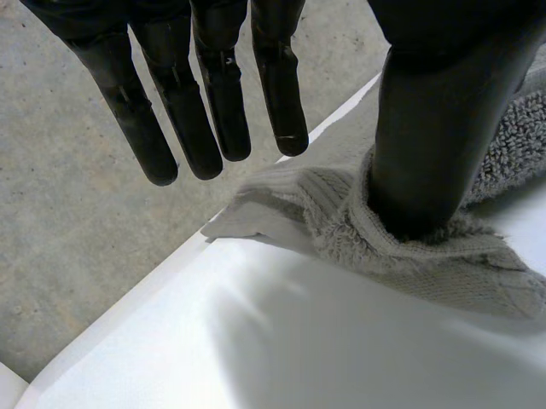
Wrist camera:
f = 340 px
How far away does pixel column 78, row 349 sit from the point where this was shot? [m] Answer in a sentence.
The distance from the camera to pixel column 78, row 349 is 0.445 metres.
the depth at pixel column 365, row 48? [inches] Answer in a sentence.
Measured from the camera, pixel column 365, row 48 is 25.8 inches away.
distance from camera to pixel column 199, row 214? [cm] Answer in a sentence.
The z-distance from the camera to pixel column 199, row 214 is 54.9 centimetres.
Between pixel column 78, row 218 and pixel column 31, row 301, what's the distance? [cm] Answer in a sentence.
The estimated distance from pixel column 31, row 301 to pixel column 78, row 218 is 13.2 centimetres.
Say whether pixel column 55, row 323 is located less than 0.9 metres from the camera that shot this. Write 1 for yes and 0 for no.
1
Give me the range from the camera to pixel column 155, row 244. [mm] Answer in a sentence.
The depth of pixel column 155, row 244 is 526 millimetres.
